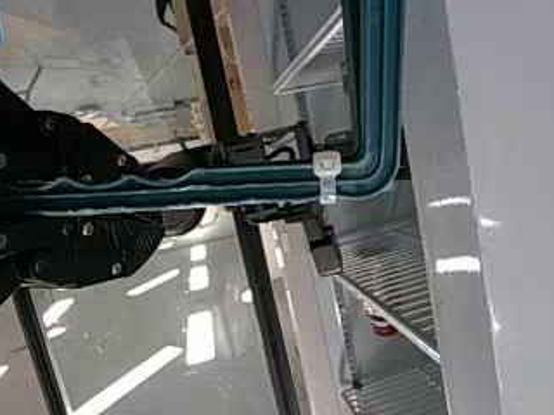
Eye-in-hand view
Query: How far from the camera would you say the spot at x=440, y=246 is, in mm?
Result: It's about 174 mm away.
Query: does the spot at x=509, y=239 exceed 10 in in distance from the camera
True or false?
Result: False.
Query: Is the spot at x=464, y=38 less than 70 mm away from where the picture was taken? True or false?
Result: False.
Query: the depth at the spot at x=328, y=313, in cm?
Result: Depth: 68.2 cm.
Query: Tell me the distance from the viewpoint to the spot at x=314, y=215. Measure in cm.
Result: The depth is 41.6 cm.
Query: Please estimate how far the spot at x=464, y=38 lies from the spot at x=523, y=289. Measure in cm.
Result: Around 10.4 cm, point to point.
